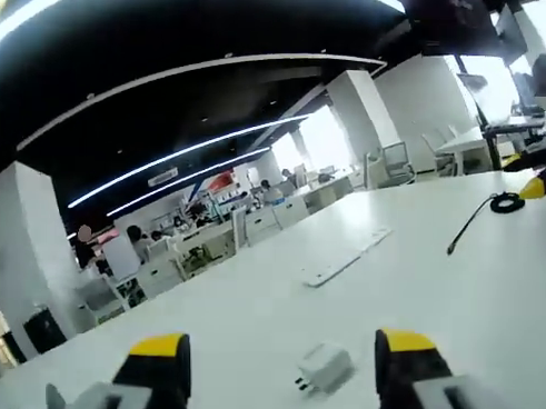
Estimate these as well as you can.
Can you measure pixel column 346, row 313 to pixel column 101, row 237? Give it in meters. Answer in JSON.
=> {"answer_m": 5.66}
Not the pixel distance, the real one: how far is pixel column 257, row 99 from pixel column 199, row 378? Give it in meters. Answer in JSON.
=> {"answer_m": 4.69}
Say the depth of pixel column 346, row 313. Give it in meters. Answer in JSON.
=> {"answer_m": 0.31}
